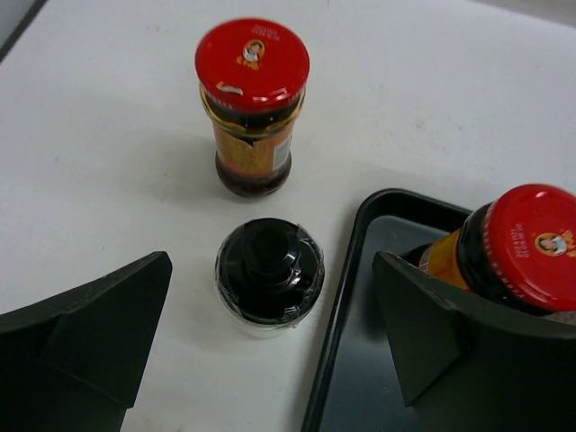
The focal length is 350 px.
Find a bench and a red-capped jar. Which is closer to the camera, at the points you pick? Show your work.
Bench: at (108, 143), depth ≈ 32.4 cm
Red-capped jar: at (251, 98), depth ≈ 19.0 cm
Comparison: 19.0 < 32.4
Answer: red-capped jar
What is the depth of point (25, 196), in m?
0.301
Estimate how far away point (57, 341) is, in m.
0.077
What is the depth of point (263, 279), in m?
0.163
